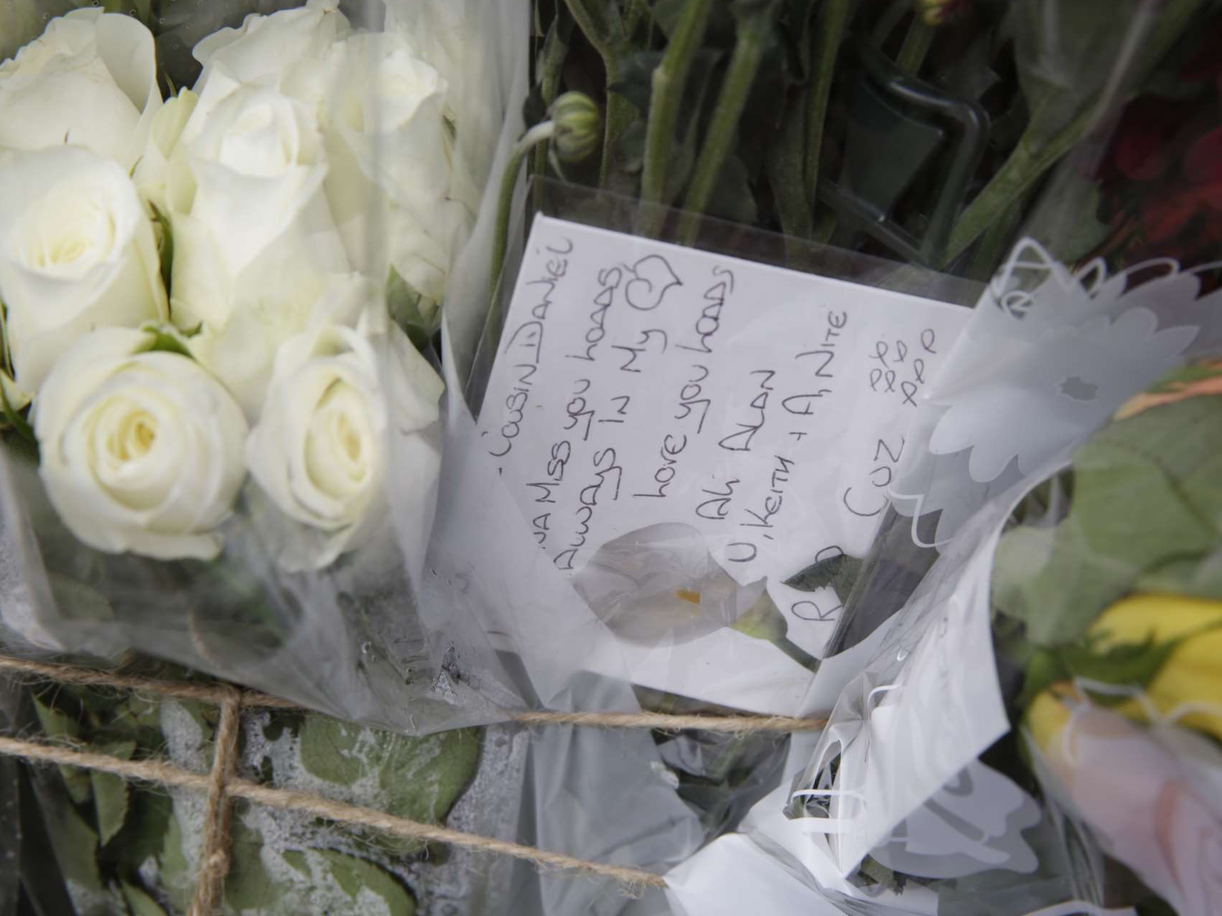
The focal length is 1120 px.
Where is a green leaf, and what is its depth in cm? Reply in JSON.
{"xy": [393, 764], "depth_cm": 32.5}
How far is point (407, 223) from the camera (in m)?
0.261
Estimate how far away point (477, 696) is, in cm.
32.5
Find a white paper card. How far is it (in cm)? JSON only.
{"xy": [703, 428], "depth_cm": 28.3}
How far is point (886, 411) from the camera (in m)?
0.283
